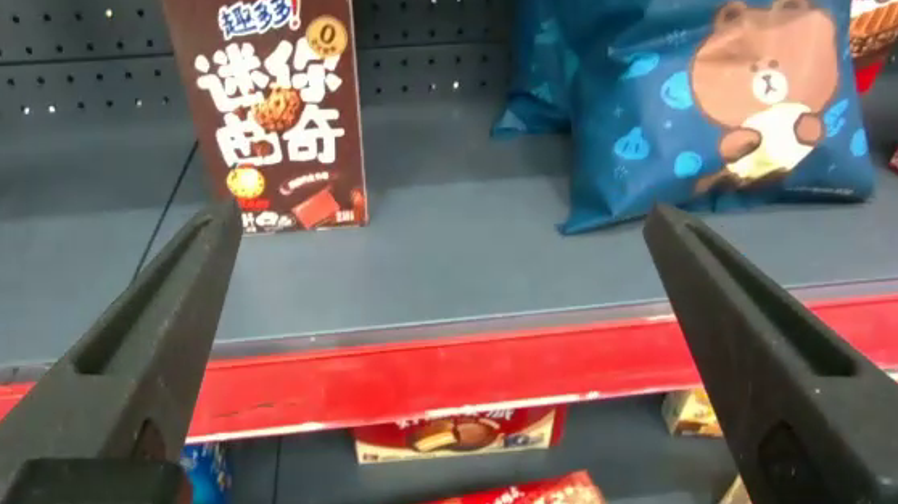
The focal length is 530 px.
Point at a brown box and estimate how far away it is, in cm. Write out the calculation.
Pixel: (266, 89)
Opposite edges: (190, 102), (358, 89)
Apparent span = sqrt((358 - 190)**2 + (102 - 89)**2) = 169 px
Real span ~ 9.4 cm
Distance = focal length * real span / apparent span = 530 * 9.4 / 169 = 29.5 cm
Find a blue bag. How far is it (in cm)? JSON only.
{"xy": [702, 74], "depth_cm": 29.7}
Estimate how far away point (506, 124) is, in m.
0.45
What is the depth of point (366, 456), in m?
0.67
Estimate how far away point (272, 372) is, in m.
0.26
